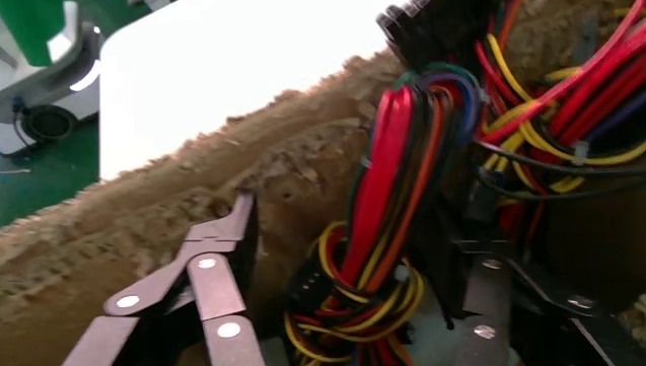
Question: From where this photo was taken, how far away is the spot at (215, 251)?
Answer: Maybe 12.2 centimeters.

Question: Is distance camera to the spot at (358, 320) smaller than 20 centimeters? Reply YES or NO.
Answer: YES

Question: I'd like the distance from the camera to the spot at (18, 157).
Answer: It's about 183.6 centimeters away.

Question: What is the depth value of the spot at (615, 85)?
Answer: Around 11.7 centimeters.

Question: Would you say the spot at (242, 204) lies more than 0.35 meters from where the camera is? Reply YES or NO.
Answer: NO

